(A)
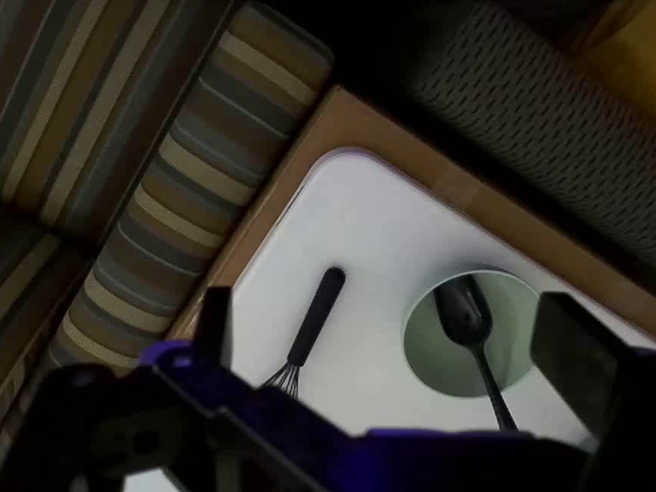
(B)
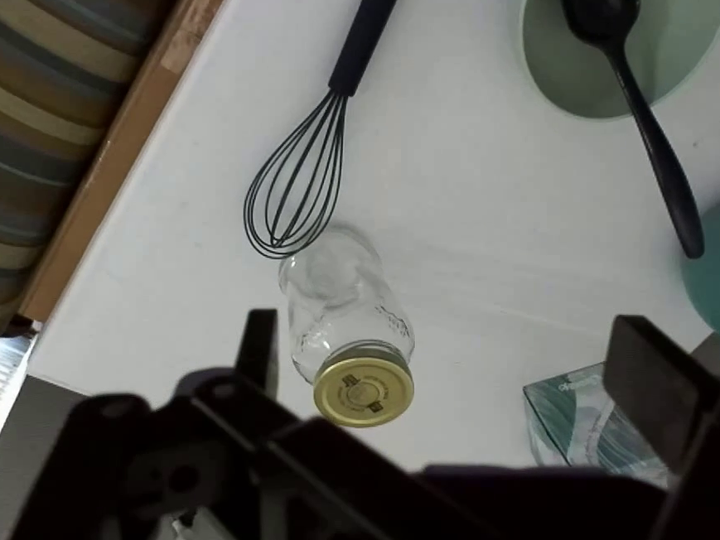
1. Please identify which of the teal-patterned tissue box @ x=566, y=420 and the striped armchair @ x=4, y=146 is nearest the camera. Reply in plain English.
Of the teal-patterned tissue box @ x=566, y=420 and the striped armchair @ x=4, y=146, the shallower in depth is the striped armchair.
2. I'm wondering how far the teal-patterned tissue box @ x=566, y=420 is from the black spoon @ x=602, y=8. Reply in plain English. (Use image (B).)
Measured in 3D, the distance from the black spoon @ x=602, y=8 to the teal-patterned tissue box @ x=566, y=420 is 15.2 inches.
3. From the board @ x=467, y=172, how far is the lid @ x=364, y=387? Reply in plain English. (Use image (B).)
Between the board @ x=467, y=172 and the lid @ x=364, y=387, the distance is 9.2 inches.
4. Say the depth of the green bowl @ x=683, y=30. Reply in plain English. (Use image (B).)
From the lens, the green bowl @ x=683, y=30 is about 17.7 inches away.
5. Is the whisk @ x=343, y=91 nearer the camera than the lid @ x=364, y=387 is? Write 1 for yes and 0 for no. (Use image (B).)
0
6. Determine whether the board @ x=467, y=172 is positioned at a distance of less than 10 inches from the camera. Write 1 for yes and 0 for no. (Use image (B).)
0
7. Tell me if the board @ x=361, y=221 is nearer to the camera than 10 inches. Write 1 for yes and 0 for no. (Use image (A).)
0
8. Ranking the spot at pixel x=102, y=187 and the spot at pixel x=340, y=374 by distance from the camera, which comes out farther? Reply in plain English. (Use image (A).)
From the camera's viewpoint, the farther of the spot at pixel x=102, y=187 and the spot at pixel x=340, y=374 is the spot at pixel x=102, y=187.
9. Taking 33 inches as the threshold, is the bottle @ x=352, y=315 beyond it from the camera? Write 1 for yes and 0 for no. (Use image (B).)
0
